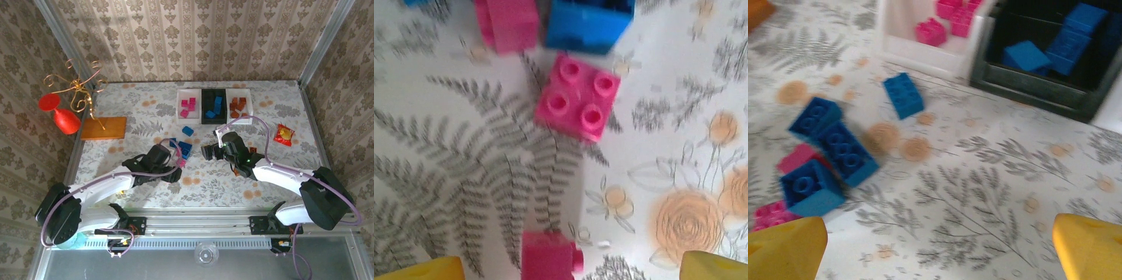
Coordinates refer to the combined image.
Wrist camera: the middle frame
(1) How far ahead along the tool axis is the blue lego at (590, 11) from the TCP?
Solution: 5.5 centimeters
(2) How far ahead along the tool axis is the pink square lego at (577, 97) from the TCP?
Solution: 6.1 centimeters
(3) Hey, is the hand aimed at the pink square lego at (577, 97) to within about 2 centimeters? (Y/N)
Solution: N
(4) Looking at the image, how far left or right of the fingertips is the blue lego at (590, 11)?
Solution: Right 0.7 centimeters
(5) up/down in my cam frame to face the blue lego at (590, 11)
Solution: Up
